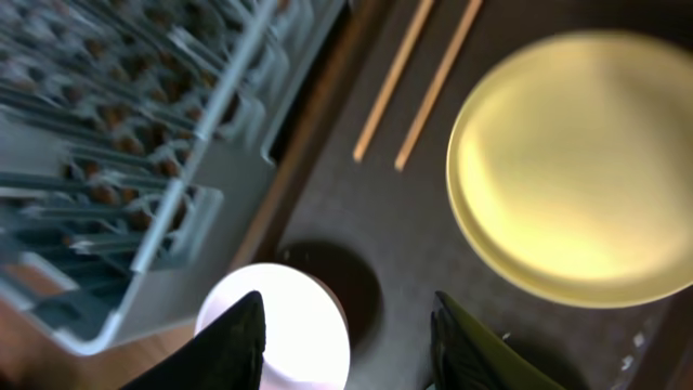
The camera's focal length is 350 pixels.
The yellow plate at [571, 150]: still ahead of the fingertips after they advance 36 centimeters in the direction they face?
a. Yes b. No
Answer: b
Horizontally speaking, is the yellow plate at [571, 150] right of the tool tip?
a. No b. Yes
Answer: b
